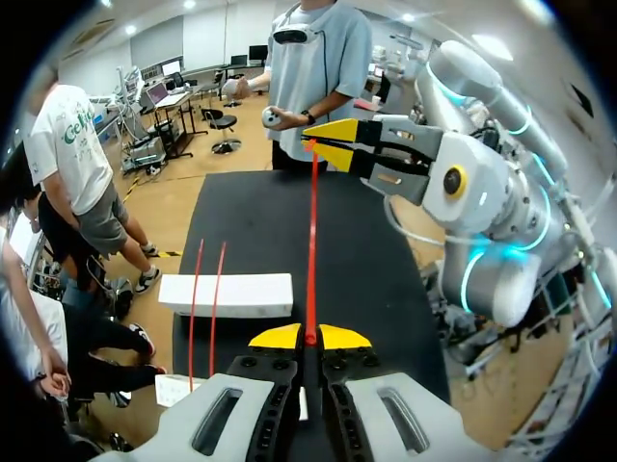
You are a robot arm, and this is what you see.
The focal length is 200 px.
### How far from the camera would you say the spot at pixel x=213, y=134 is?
roughly 2306 millimetres

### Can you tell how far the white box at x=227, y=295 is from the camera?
roughly 346 millimetres

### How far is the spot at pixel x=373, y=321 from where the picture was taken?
roughly 462 millimetres

